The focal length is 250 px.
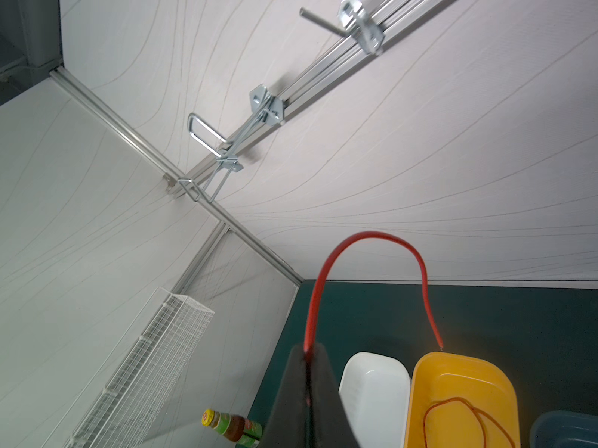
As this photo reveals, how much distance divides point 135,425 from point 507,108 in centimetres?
96.6

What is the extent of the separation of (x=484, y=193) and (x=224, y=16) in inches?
19.34

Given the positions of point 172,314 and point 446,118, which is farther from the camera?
point 172,314

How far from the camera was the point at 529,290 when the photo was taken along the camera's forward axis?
504 millimetres

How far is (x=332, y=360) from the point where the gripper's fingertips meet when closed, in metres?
0.715

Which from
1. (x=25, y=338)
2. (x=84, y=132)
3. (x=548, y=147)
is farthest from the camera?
(x=84, y=132)

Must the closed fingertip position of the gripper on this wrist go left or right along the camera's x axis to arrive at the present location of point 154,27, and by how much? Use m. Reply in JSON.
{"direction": "left", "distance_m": 0.253}

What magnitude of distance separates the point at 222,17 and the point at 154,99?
0.989 ft

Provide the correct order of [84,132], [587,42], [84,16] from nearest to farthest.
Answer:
[587,42], [84,16], [84,132]

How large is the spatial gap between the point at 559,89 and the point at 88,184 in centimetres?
93.1

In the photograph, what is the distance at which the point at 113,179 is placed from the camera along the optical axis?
704mm

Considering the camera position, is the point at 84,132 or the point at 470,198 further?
the point at 84,132

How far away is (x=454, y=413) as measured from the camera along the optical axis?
0.472 meters

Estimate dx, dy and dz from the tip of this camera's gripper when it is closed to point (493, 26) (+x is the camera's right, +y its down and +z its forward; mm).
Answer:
(207, -248, 161)

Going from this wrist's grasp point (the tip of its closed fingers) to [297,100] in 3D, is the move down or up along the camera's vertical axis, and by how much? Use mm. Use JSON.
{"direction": "up", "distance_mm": 217}

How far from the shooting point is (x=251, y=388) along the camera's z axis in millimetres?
877

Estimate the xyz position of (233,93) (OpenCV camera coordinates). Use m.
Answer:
(-0.121, -0.232, 0.471)

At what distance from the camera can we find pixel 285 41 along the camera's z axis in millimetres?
360

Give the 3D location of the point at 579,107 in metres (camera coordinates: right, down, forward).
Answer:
(0.328, -0.128, 0.276)

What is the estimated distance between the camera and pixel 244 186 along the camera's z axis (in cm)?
70.2

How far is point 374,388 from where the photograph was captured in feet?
1.961

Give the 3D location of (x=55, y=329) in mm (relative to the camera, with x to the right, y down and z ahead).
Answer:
(-550, 223, 598)

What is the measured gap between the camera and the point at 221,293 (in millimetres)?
857

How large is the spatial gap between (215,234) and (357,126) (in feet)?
1.987

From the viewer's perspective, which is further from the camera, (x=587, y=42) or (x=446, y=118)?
(x=446, y=118)

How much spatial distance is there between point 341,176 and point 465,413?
0.478m

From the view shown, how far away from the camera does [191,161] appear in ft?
2.356
